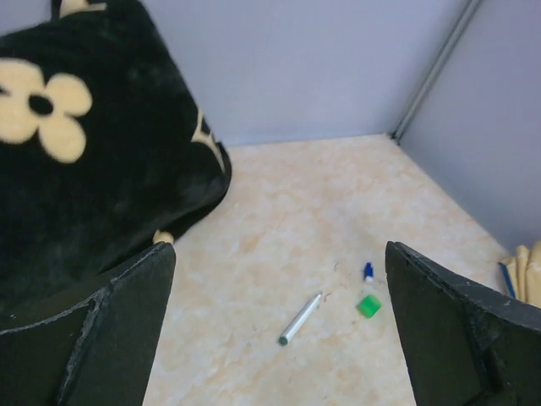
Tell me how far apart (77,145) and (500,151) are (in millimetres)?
859

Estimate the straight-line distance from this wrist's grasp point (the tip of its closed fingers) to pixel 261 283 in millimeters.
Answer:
420

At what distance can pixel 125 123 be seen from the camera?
42.2 cm

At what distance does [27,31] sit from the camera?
40.1cm

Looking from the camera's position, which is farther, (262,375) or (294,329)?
(294,329)

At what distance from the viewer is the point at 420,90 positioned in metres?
0.964

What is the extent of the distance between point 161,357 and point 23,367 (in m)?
0.423

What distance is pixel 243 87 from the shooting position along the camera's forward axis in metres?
0.722

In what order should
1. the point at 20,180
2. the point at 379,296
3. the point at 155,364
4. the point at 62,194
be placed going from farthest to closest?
the point at 379,296
the point at 155,364
the point at 62,194
the point at 20,180

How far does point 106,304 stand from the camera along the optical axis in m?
0.092

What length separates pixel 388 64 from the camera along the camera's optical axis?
0.863 m

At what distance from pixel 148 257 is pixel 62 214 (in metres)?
0.297

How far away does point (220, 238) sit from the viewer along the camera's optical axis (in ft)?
1.962

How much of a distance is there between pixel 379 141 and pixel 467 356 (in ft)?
3.095

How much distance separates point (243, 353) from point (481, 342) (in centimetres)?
43.8

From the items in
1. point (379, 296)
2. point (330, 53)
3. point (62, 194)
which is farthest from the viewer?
point (330, 53)

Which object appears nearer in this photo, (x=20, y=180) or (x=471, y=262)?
(x=20, y=180)

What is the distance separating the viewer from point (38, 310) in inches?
3.32

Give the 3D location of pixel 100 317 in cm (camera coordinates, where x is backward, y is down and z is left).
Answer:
(-8.9, 2.8, 4.1)

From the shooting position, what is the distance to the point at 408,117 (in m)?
1.018

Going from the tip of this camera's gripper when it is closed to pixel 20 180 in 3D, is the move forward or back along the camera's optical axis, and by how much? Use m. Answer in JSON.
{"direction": "forward", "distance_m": 0.184}

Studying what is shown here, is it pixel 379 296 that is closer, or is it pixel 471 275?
pixel 379 296

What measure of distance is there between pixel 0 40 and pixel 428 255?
0.718 meters

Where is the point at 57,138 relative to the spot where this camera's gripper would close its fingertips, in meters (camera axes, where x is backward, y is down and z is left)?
(-0.212, -0.083, 0.212)

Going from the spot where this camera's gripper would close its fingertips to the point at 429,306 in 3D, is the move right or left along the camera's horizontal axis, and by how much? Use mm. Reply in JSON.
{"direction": "right", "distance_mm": 42}

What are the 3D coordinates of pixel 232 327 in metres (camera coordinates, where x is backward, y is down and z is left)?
(-0.496, 0.169, 0.051)

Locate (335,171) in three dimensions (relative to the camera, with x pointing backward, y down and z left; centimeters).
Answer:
(-81.9, -7.1, -14.6)
